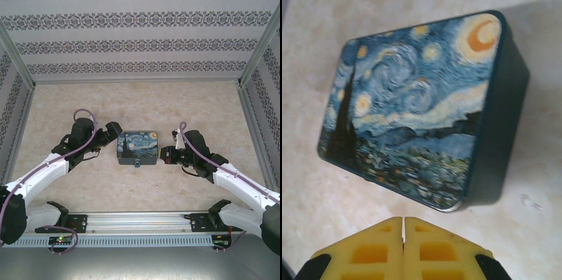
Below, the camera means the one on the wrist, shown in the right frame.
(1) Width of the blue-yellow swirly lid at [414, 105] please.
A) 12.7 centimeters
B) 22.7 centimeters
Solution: A) 12.7 centimeters
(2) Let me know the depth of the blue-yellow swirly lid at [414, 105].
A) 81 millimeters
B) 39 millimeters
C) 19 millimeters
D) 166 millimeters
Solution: D) 166 millimeters
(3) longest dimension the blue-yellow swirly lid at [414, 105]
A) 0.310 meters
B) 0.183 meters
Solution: B) 0.183 meters
